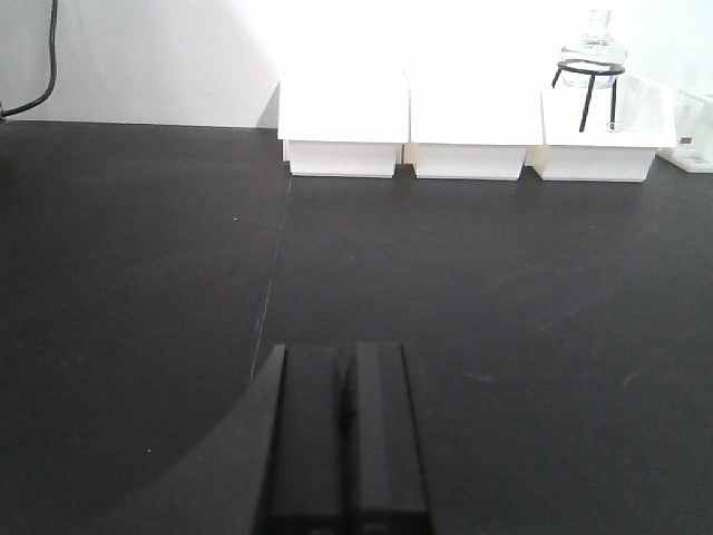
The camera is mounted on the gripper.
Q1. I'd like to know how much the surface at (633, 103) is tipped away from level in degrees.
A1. 89

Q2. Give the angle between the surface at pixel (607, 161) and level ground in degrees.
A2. 77

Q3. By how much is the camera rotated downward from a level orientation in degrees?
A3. 30

